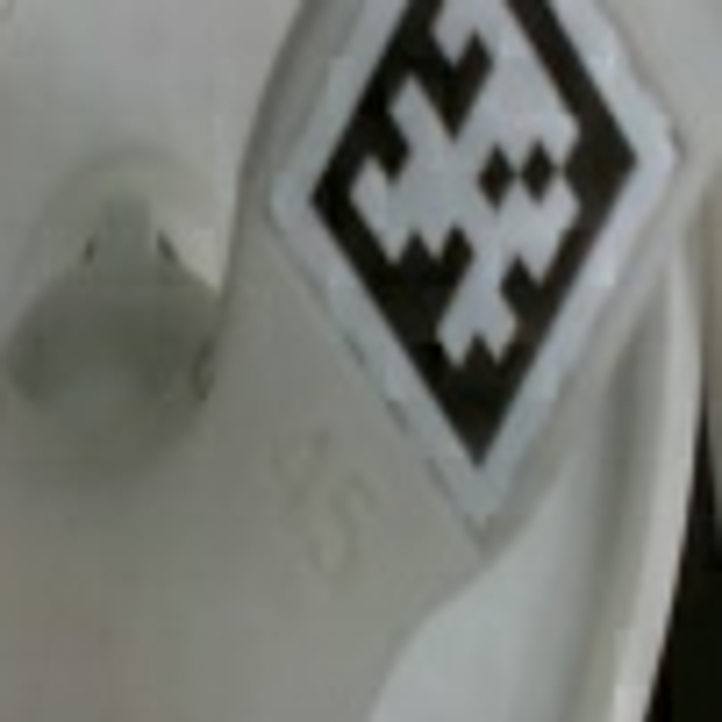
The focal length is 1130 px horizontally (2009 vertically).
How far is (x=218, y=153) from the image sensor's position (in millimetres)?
196

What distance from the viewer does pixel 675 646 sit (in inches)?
8.96

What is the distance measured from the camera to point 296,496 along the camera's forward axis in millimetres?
92

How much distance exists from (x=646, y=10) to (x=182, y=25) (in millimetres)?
116

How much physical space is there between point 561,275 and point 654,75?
12mm

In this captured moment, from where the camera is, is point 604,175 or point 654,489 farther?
point 654,489

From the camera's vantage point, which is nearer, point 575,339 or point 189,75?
point 575,339

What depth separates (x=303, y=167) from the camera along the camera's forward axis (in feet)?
0.290

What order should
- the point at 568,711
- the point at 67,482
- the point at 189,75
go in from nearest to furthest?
the point at 67,482 → the point at 189,75 → the point at 568,711

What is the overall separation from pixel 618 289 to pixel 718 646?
0.488ft

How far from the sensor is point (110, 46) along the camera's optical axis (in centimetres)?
19.1

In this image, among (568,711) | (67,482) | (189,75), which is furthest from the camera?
(568,711)

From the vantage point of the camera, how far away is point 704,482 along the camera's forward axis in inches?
8.81

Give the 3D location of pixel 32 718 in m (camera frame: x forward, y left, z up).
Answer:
(0.090, 0.026, -0.016)

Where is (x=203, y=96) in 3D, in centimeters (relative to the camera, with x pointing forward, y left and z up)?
(19.4, 2.7, 2.6)

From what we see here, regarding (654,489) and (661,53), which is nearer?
(661,53)

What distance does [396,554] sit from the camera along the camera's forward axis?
94 millimetres

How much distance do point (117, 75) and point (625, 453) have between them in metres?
0.100

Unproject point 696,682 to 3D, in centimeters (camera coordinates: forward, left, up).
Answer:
(23.0, -6.8, -3.7)

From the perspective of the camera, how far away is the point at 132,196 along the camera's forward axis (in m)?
0.194

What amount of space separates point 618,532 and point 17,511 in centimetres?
14.5

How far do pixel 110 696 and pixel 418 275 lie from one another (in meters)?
0.031

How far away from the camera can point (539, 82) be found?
91mm
